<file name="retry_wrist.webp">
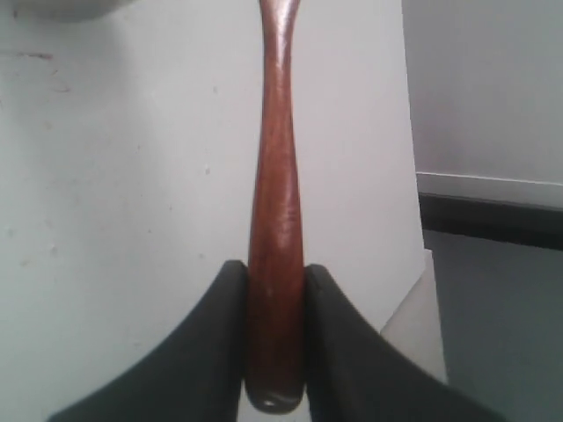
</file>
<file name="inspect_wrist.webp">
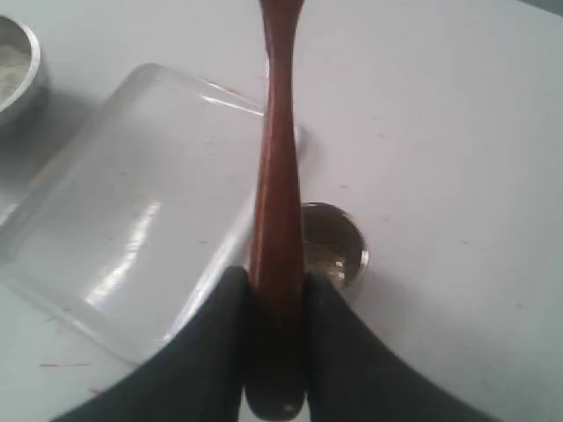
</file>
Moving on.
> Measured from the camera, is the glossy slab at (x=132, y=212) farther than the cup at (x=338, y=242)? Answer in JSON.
{"result": true}
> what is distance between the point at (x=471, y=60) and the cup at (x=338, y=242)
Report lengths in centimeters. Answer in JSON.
{"result_cm": 29.3}
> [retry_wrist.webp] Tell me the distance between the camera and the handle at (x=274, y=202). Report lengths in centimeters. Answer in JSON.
{"result_cm": 11.3}
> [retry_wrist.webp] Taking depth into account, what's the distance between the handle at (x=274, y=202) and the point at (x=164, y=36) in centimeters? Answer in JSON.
{"result_cm": 23.5}
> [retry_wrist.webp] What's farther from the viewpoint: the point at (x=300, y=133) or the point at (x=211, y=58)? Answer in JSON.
{"result": "point at (x=300, y=133)"}
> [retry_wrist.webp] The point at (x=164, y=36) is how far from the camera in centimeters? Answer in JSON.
{"result_cm": 30.4}
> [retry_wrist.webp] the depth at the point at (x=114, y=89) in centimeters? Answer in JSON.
{"result_cm": 28.0}
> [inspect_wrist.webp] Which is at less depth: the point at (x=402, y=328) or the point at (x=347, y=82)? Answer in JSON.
{"result": "point at (x=402, y=328)"}
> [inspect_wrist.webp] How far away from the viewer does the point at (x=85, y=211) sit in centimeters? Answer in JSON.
{"result_cm": 41.4}
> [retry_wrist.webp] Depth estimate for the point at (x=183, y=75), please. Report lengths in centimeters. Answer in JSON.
{"result_cm": 31.9}
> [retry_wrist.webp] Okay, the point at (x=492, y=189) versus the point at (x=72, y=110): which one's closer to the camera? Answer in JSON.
{"result": "point at (x=72, y=110)"}
